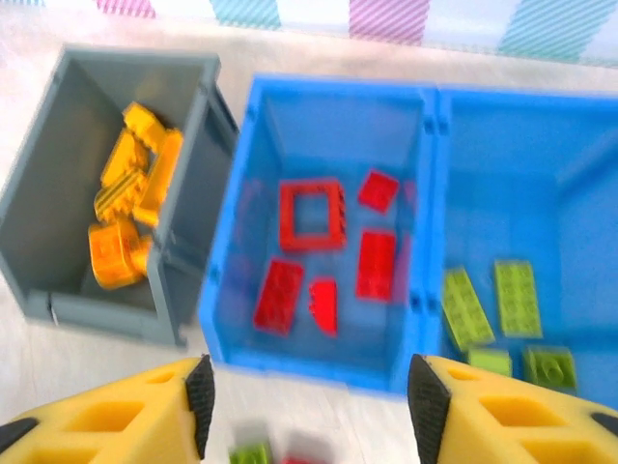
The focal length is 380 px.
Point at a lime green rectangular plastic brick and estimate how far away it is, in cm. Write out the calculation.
Position in the image: (518, 304)
Edges: (511, 261), (522, 336)
Span in the image = √((522 − 511)² + (336 − 261)²) = 76 px
Real span ≈ 6.7 cm
Distance from the camera = focal length × real span ÷ span in the image = 380 × 6.7 ÷ 76 = 33.5 cm
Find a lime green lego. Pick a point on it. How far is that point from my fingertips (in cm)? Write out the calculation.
Where the fingertips would meet: pixel (310, 376), depth ≈ 9.3 cm
Lime green lego: pixel (470, 329), depth ≈ 32.2 cm
Ahead = object depth − fingertip depth = 32.2 − 9.3 = 22.9 cm
Right of the fingertips ≈ 14.0 cm
Down from the fingertips ≈ 4.7 cm
Distance = √(ahead² + right² + down²) = √(22.9² + 14.0² + 4.7²) = 27.2 cm
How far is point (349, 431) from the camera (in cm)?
33.1
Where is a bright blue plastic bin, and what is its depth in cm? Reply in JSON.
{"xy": [307, 130], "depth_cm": 36.7}
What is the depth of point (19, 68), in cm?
50.5
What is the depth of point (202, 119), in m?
0.31
